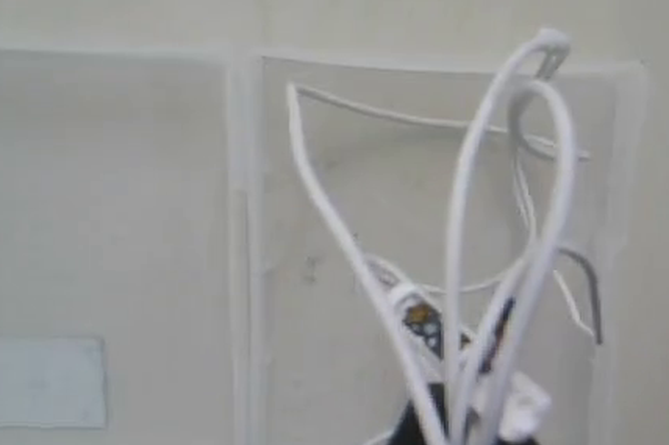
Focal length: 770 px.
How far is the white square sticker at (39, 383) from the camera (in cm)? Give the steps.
Physical span: about 2.5 cm
Endpoints: (39, 338), (39, 428)
Apparent span = 428 - 338 = 90 px
Distance from the camera = focal length * physical span / apparent span = 770 * 2.5 / 90 = 21.4 cm
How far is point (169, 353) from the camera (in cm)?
20.0
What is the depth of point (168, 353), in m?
0.200
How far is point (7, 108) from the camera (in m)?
0.182
